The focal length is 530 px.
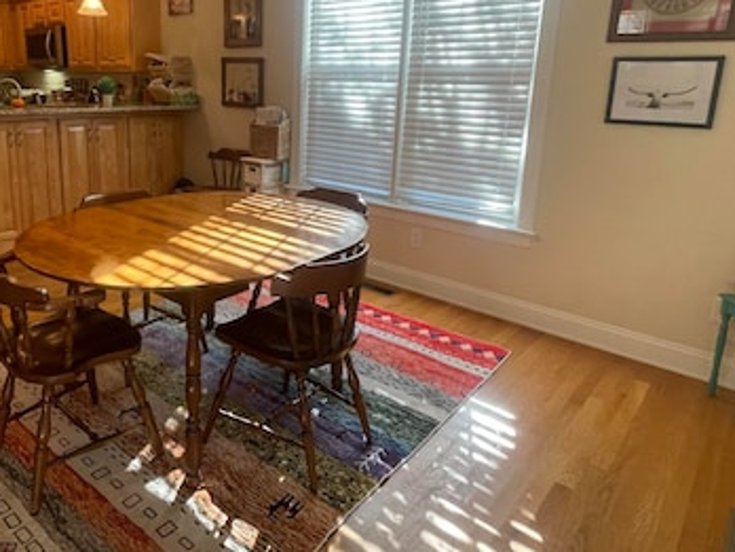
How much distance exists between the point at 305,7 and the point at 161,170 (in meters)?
1.97

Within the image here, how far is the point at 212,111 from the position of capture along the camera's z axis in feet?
14.1

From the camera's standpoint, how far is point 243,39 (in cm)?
382

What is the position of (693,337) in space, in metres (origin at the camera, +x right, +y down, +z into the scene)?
(1.47, 0.24, 2.96)

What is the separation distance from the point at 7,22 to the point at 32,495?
6.16 meters

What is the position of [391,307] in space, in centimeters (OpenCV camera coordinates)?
(10, 16, 342)

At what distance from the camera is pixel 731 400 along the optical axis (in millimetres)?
2816

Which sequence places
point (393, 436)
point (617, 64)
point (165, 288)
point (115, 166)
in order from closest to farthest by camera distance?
point (165, 288), point (393, 436), point (617, 64), point (115, 166)

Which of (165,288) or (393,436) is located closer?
(165,288)

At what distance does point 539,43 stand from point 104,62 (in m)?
3.87

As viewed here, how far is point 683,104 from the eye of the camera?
8.73ft

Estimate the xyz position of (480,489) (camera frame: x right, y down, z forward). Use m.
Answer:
(0.34, 0.70, 2.06)

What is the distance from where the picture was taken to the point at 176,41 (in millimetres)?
4312

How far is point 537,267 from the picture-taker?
10.6ft

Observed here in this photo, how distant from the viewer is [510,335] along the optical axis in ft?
10.6

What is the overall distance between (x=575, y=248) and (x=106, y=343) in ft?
7.91

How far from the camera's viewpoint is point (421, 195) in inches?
139

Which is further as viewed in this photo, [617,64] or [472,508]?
[617,64]

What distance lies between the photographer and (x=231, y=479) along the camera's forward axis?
6.17 feet

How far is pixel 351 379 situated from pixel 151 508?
794 mm

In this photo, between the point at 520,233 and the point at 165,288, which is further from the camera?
the point at 520,233

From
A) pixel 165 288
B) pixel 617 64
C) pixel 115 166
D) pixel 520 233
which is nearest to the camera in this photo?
pixel 165 288

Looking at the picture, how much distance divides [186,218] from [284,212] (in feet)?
1.45
